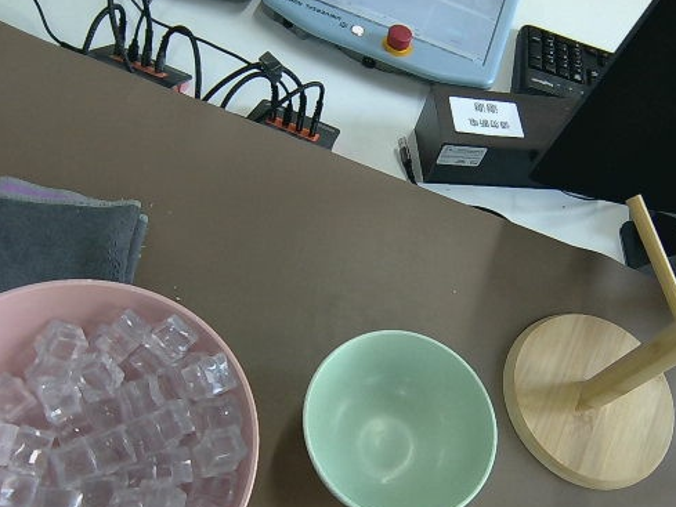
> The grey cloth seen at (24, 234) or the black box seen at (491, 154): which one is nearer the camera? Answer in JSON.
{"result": "grey cloth"}
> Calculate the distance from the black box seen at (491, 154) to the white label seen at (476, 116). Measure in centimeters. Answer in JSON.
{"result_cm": 4}
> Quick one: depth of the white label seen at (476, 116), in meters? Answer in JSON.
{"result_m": 0.69}
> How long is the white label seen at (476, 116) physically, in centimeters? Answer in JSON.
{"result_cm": 8}
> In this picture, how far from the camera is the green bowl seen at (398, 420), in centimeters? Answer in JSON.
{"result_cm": 47}
